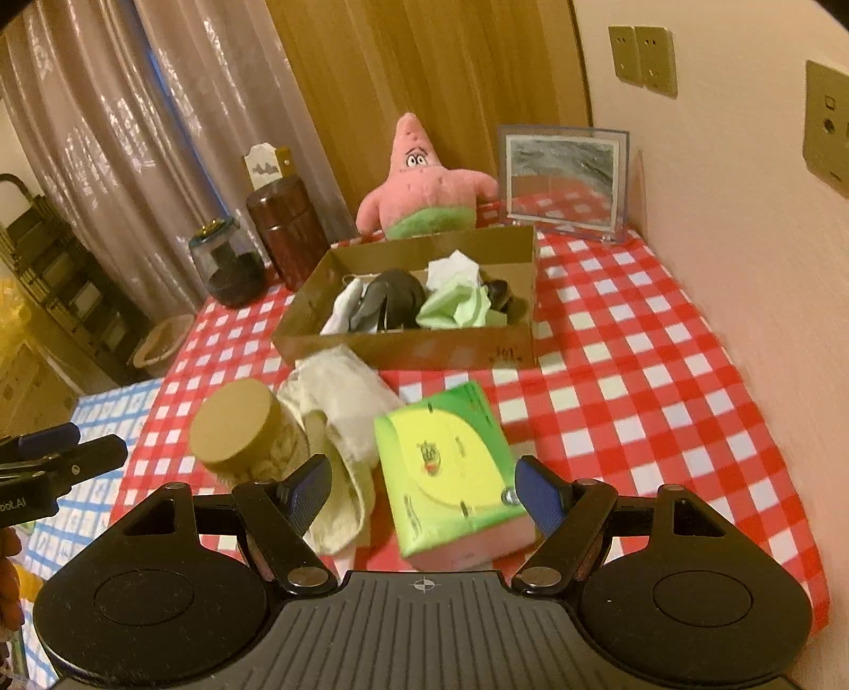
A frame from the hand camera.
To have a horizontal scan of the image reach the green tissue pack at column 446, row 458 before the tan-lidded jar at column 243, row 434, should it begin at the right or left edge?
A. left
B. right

B

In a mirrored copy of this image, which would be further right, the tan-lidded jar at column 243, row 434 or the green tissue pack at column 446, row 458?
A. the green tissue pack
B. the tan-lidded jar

B

